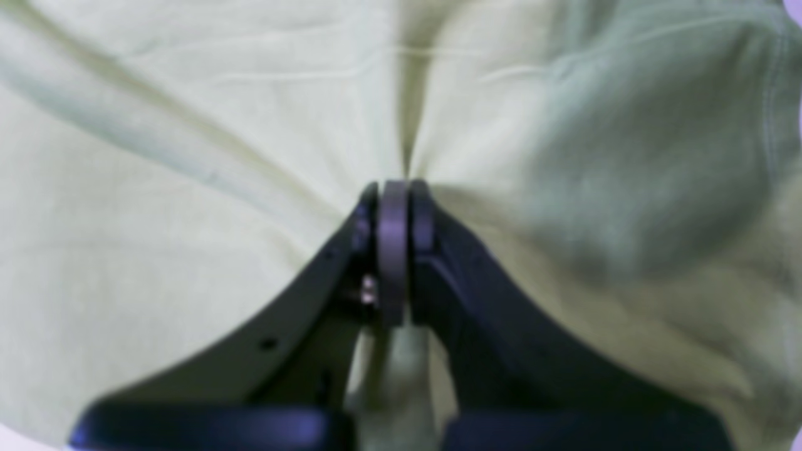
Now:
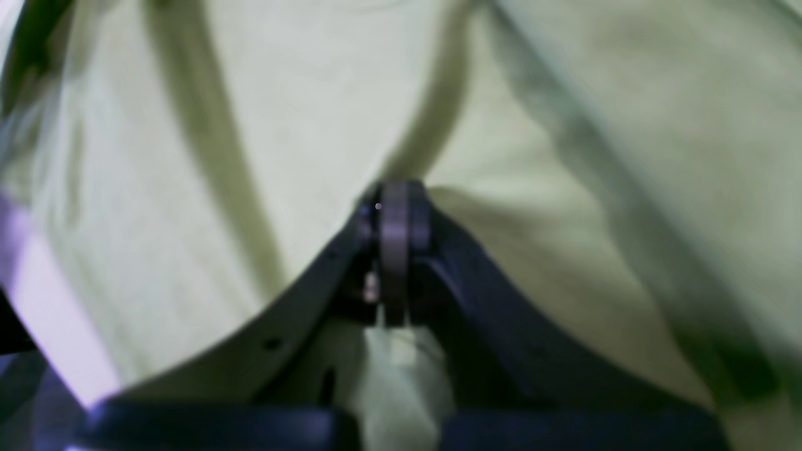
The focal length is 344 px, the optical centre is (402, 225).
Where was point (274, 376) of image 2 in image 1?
on the gripper
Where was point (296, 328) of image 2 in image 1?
on the gripper
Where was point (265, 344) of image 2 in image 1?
on the gripper
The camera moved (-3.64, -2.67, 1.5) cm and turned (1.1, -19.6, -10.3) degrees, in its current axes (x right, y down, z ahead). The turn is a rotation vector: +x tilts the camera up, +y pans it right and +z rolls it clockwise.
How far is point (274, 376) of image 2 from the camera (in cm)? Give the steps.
Same point in image 1: it moves with the camera, so can't triangulate
Depth: about 5.1 cm
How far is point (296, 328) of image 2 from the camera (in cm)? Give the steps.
Same point in image 1: it moves with the camera, so can't triangulate
Depth: about 6.2 cm
